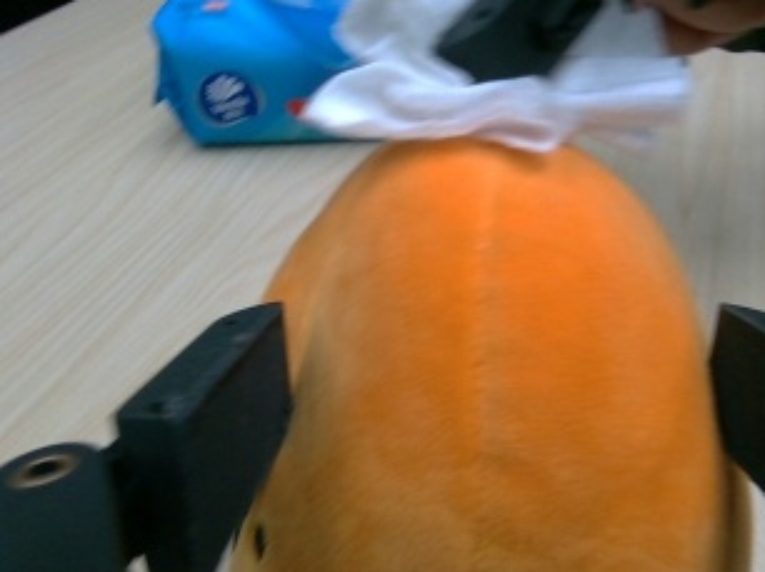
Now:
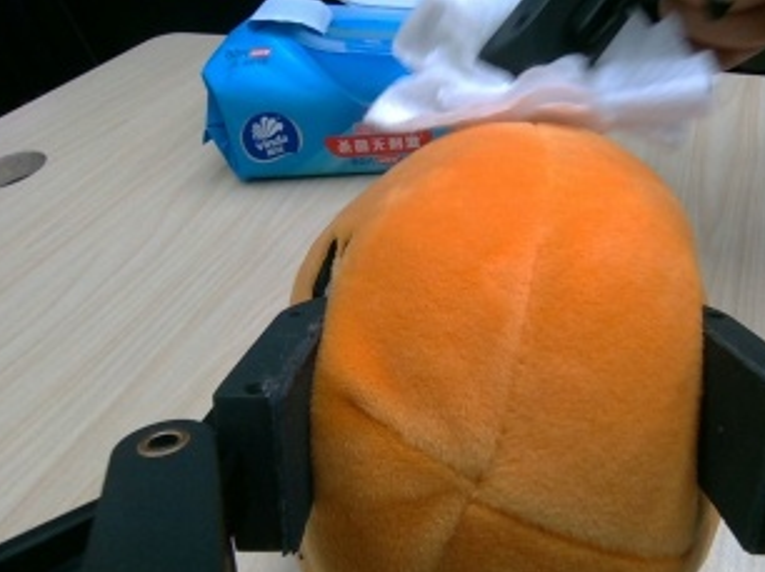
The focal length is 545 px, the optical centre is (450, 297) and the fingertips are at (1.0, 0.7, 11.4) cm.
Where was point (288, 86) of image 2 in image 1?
[247, 43]
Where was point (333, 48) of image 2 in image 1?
[297, 4]
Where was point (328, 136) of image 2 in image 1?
[292, 99]
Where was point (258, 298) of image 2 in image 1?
[215, 273]
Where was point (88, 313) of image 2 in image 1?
[27, 286]
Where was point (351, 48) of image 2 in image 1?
[316, 4]
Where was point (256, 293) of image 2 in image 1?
[212, 267]
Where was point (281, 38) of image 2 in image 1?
out of view
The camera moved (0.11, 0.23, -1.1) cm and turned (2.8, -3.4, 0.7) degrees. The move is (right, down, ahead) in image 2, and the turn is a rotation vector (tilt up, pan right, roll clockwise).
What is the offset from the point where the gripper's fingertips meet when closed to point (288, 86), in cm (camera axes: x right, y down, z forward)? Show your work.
Match in image 1: (247, 43)
Lens distortion: small
Corrected for the turn = (247, 43) rotated by (-2.8, 3.4, -0.7) degrees = (284, 82)
Disparity in x = 284 - 288 = -4 px, too small to triangulate
Estimated depth ≈ 29.3 cm
Right of the camera ≈ -8.7 cm
Down from the camera ≈ -11.5 cm
From the fingertips = (right, down, depth) - fingertips = (-8.7, -11.5, 29.3) - (1.0, 0.7, 11.4) = (-9.7, -12.2, 17.9) cm
Between the fingers? no
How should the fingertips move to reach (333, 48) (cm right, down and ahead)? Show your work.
Match in image 1: (297, 4)
Lens distortion: small
Corrected for the turn = (297, 4) rotated by (-2.8, 3.4, -0.7) degrees = (331, 43)
Disparity in y = 43 - 48 = -5 px, too small to triangulate
Estimated depth ≈ 29.9 cm
Right of the camera = (x - centre x) × depth / focal length = (333 - 450) × 29.9 / 545 = -6.4 cm
Down from the camera = (y - centre y) × depth / focal length = (48 - 297) × 29.9 / 545 = -13.7 cm
From the fingertips = (right, down, depth) - fingertips = (-6.4, -13.7, 29.9) - (1.0, 0.7, 11.4) = (-7.4, -14.4, 18.5) cm
Between the fingers? no
